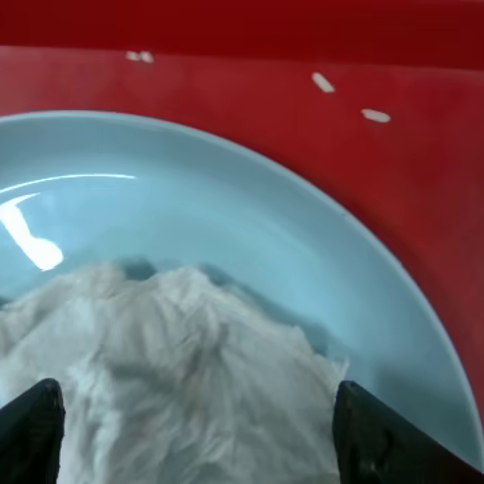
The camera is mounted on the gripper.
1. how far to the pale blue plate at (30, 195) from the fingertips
6.6 centimetres
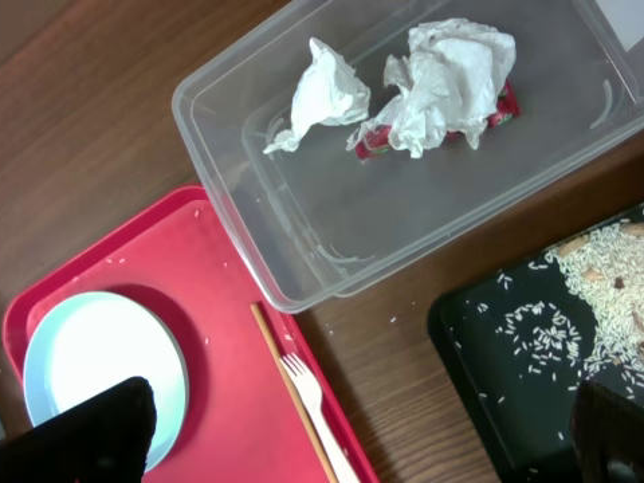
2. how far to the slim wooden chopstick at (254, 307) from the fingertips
32.3 centimetres
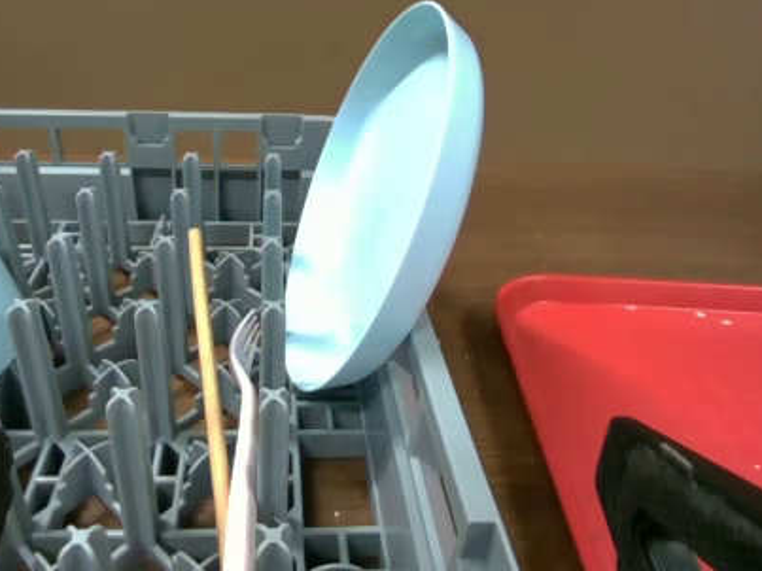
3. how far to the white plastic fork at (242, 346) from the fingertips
21.2 centimetres
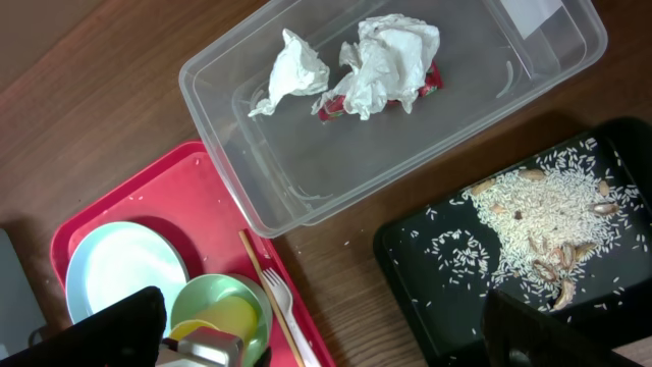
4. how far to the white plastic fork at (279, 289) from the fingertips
30.9 centimetres
